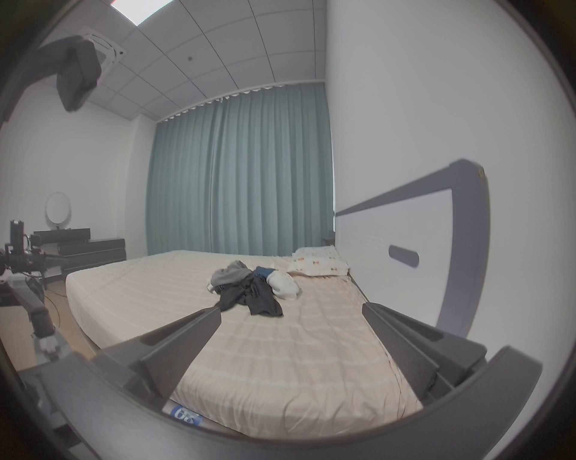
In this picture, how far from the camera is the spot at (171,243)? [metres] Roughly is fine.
2.29m
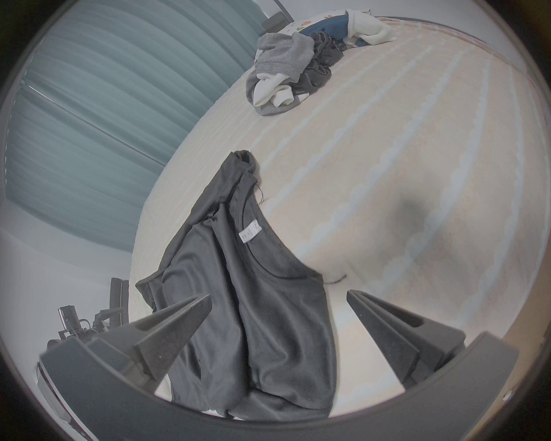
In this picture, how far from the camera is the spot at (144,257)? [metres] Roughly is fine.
0.54m
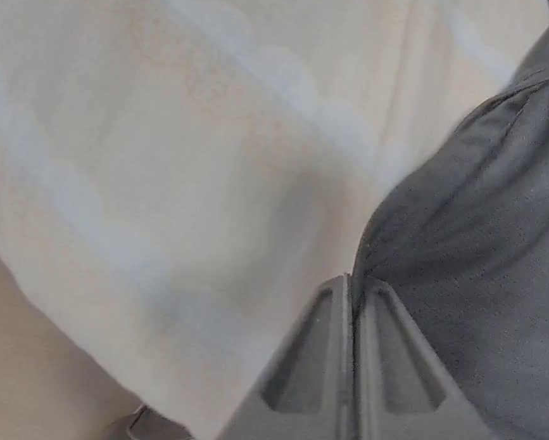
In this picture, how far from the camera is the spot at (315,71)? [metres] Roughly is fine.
0.11m
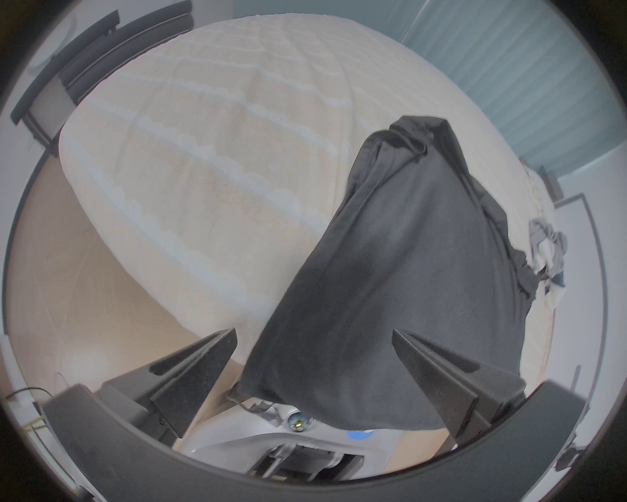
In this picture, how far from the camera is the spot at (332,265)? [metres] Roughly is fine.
0.13m
